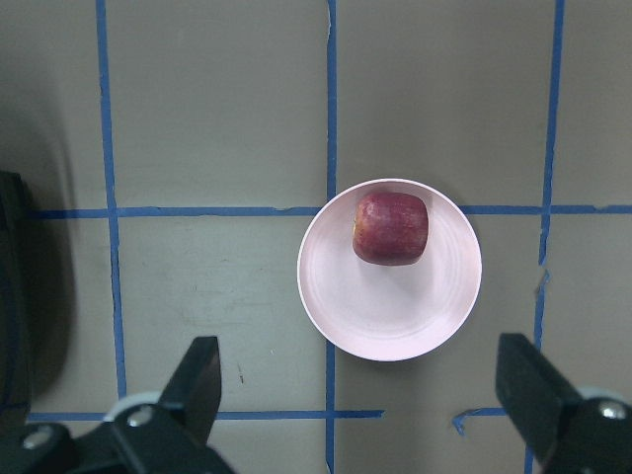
Query: width of the wide pale pink plate?
A. 83 millimeters
B. 128 millimeters
C. 197 millimeters
D. 302 millimeters
Result: C.
Query: Report the point-to-point distance between the dark red apple seen at (392, 228) and the wide pale pink plate seen at (386, 316).
A. 132 millimeters
B. 77 millimeters
Result: A.
Query: distance from camera to the dark red apple?
A. 291 millimeters
B. 955 millimeters
C. 432 millimeters
D. 642 millimeters
Result: C.
